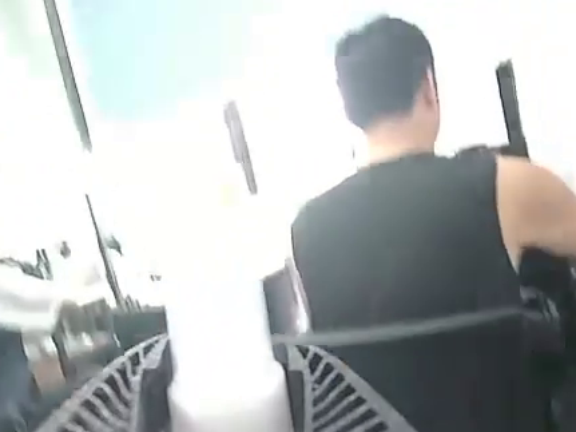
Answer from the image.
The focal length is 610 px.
Operator: The spot at (x=385, y=125) — depth, in feet? Format: JSON
Robot: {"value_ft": 3.2}
Operator: Does the spot at (x=166, y=55) fall at a range of less than 5.6 feet from the camera? Format: JSON
Robot: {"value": false}
Operator: Checking: how far is the spot at (x=128, y=42) from my camera right now, in feet? Format: JSON
Robot: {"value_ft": 10.1}
Operator: is the spot at (x=398, y=372) nearer to camera compared to the spot at (x=8, y=153)
Format: JSON
Robot: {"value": true}
Operator: I want the one farther from the camera, the spot at (x=459, y=135) or the spot at (x=203, y=59). Format: JSON
Robot: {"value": "spot at (x=203, y=59)"}
